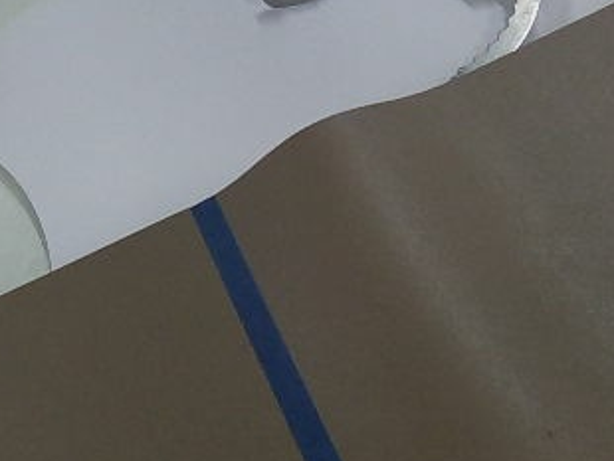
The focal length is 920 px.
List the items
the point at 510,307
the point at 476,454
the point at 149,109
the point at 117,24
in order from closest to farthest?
the point at 476,454
the point at 510,307
the point at 149,109
the point at 117,24

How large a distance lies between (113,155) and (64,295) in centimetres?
18.7

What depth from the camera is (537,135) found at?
0.320 meters

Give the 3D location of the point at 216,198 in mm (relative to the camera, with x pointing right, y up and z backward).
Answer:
(-32, 11, -333)

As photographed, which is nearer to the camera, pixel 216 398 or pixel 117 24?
pixel 216 398

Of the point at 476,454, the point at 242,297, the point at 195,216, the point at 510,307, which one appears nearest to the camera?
the point at 476,454

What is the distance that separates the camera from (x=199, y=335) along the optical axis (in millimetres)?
304

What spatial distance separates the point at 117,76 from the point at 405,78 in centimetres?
16.4

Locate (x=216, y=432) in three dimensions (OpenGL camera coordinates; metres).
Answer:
(-0.028, -0.063, -0.284)

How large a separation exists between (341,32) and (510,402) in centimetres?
29.2

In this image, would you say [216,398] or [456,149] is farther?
[456,149]

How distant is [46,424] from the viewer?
0.977 ft

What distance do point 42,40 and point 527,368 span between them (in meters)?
0.395

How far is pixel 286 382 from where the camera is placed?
0.946 feet

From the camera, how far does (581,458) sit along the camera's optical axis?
0.841ft

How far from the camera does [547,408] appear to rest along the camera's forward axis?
26.6 cm

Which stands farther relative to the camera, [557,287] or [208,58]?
[208,58]

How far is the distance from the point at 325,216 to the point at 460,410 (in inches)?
3.35

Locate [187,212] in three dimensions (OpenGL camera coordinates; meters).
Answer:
(-0.043, 0.006, -0.333)

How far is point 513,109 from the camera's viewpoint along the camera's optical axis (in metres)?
0.327

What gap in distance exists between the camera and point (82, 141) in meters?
0.509

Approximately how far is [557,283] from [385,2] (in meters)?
0.271

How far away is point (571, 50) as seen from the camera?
337 millimetres
